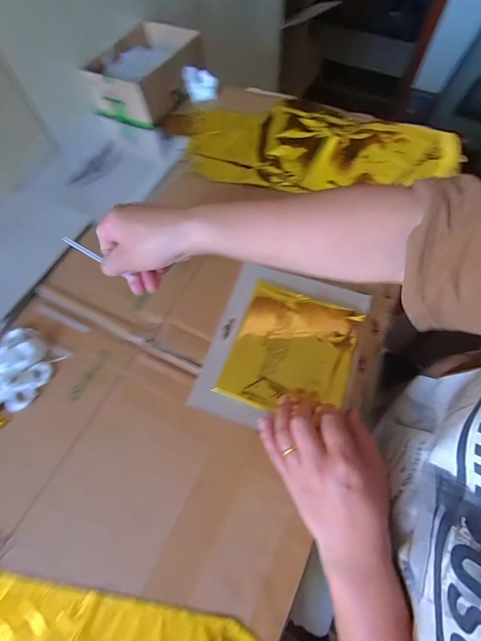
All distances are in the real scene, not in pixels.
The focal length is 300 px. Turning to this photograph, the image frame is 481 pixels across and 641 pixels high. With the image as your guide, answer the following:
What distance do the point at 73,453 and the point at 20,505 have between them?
0.206 ft

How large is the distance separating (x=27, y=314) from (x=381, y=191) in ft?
1.37

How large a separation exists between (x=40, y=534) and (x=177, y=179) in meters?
0.47

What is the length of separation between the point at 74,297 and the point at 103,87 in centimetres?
37.7

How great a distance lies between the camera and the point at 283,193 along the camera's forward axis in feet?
1.47

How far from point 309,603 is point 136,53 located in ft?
3.06

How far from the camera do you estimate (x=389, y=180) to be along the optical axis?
0.47 metres

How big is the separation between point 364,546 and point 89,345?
0.34 meters

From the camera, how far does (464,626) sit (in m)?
0.17

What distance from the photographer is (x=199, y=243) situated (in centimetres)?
27.1

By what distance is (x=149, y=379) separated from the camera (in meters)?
0.34

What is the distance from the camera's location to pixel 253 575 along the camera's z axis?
264 millimetres

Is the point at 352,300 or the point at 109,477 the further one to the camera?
the point at 352,300

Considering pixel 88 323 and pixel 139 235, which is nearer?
pixel 139 235

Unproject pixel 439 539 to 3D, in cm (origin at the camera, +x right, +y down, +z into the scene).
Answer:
(13.0, 14.4, 19.7)

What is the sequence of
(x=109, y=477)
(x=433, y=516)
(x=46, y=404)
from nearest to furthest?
(x=433, y=516)
(x=109, y=477)
(x=46, y=404)

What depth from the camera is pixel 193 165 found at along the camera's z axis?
1.566 feet

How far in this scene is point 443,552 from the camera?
0.629 feet

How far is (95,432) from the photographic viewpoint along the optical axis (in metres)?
0.32

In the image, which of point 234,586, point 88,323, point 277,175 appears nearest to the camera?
point 234,586

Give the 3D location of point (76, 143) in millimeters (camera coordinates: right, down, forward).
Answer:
(-291, -314, 533)

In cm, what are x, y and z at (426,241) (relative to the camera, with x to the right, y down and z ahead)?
(13.9, -5.9, 22.5)

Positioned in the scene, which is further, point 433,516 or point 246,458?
point 246,458
